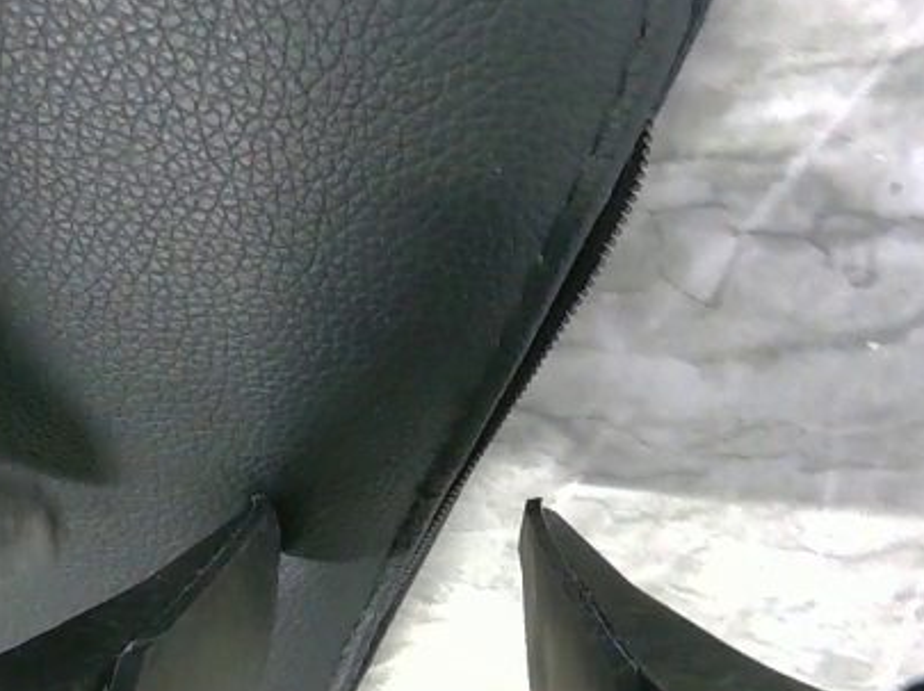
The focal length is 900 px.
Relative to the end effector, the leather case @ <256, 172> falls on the left.
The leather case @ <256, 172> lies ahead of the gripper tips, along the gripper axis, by 0.014 metres.
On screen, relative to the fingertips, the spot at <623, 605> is lower.
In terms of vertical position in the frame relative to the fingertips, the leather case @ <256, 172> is further up.
